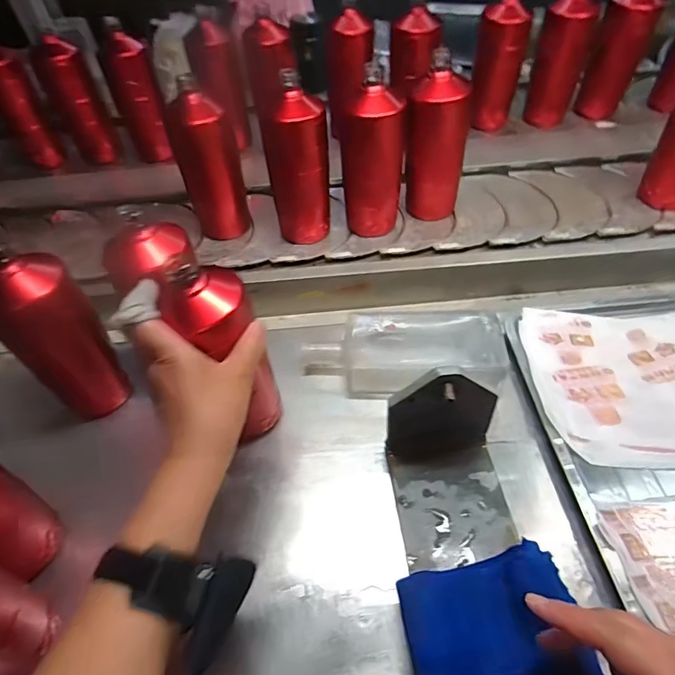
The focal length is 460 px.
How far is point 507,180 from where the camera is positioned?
733mm

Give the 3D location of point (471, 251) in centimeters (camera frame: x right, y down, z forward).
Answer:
(18.4, -11.8, 62.8)

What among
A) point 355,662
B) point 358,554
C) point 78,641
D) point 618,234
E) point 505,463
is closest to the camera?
point 78,641

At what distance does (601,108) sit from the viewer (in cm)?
83.8

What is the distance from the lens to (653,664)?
0.783 ft

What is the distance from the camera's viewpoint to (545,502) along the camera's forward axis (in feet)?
1.419

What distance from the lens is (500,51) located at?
753 millimetres

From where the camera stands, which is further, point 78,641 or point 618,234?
point 618,234

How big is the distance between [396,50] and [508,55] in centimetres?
18.5

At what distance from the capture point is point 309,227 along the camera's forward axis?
64.2 cm

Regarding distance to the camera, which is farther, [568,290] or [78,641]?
[568,290]

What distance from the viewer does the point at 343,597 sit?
38.7 centimetres

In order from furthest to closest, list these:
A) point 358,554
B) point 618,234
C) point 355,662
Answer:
1. point 618,234
2. point 358,554
3. point 355,662

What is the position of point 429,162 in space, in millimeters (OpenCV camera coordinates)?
(127, -240, 626)

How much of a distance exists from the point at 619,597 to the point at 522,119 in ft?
2.653

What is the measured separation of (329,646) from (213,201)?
1.802ft

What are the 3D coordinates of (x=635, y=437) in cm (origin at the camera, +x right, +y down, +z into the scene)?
(30.5, 10.2, 46.7)

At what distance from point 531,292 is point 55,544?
0.641 metres

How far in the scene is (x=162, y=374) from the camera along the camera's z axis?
1.133 ft

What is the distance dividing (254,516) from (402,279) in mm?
351

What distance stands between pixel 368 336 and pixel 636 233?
1.373 feet

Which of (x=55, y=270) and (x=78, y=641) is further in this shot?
(x=55, y=270)

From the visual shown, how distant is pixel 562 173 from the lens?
739 millimetres
